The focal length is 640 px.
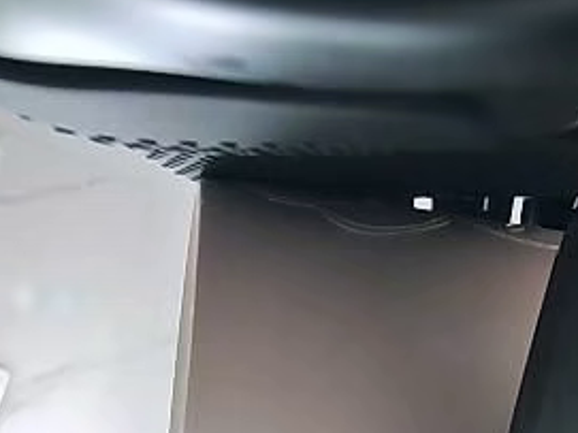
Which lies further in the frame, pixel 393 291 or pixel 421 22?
pixel 393 291

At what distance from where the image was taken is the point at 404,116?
0.212 ft

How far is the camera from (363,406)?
0.307 ft

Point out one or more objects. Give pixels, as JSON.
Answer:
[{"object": "mug wall", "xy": [355, 399]}]

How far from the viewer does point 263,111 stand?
0.228 feet

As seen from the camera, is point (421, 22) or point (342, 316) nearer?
point (421, 22)

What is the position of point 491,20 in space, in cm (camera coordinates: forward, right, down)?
(5.3, 1.6, -1.6)

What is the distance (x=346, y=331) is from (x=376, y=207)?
0.019m

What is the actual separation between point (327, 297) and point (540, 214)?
0.035 m

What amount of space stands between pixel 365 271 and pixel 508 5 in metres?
0.052

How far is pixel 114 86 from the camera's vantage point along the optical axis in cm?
6.8

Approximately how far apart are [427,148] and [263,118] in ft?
0.058

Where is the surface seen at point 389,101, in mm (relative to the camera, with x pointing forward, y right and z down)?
(62, 9, -11)

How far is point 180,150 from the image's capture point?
0.281 ft

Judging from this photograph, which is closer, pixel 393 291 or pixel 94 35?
pixel 94 35

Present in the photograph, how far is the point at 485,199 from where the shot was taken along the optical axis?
3.77 inches

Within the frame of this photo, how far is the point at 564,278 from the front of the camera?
68mm

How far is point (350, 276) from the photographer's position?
97 millimetres
